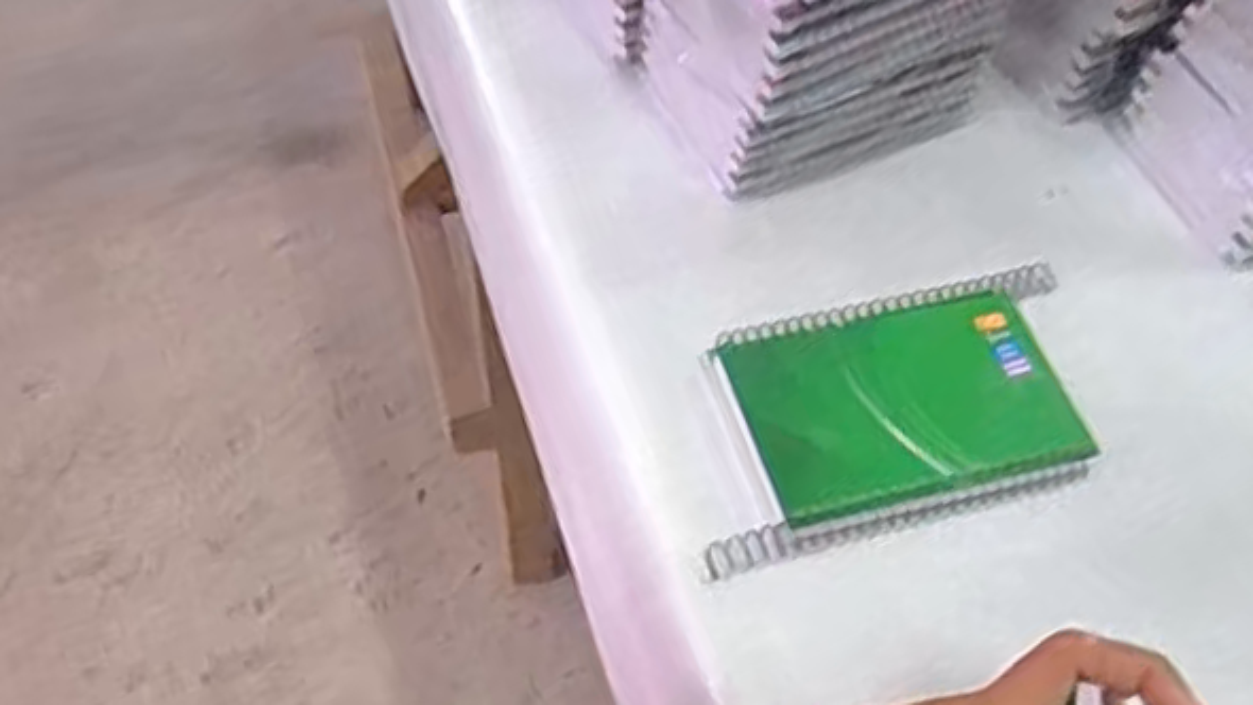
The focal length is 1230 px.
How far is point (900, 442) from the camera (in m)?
0.481
